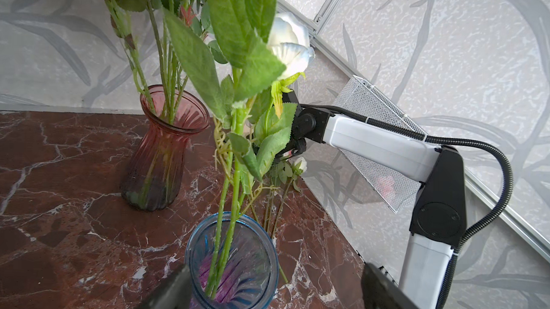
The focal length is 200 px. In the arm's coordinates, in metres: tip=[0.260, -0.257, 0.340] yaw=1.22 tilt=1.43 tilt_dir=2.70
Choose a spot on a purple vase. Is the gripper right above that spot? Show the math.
Purple vase: pixel (247, 305)
Where the gripper would land: below the picture
Offset right in the picture ≈ 0.045 m
Offset up in the picture ≈ 0.034 m
Picture right, in the arm's axes = (cos(yaw), sin(yaw)) = (cos(1.22), sin(1.22)) = (0.344, 0.939)
Picture up, in the arm's axes = (-sin(yaw), cos(yaw)) = (-0.939, 0.344)
Move = offset right × picture right + offset up × picture up = 0.045 × (0.344, 0.939) + 0.034 × (-0.939, 0.344) = (-0.016, 0.054) m
Target = tip + move = (0.260, -0.257) + (-0.016, 0.054) = (0.244, -0.203) m
Length of the move = √((-0.016)² + 0.054²) = 0.056 m
Lined up (within 0.02 m)? 0.056 ≥ 0.02, so no
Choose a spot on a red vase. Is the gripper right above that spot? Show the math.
Red vase: pixel (165, 153)
Where the gripper would land: below the picture
Offset right in the picture ≈ -0.104 m
Offset up in the picture ≈ 0.231 m
Picture right, in the arm's axes = (cos(yaw), sin(yaw)) = (cos(1.22), sin(1.22)) = (0.344, 0.939)
Picture up, in the arm's axes = (-sin(yaw), cos(yaw)) = (-0.939, 0.344)
Move = offset right × picture right + offset up × picture up = -0.104 × (0.344, 0.939) + 0.231 × (-0.939, 0.344) = (-0.253, -0.018) m
Target = tip + move = (0.260, -0.257) + (-0.253, -0.018) = (0.007, -0.275) m
Length of the move = √((-0.253)² + (-0.018)²) = 0.254 m
Lined up (within 0.02 m)? 0.254 ≥ 0.02, so no
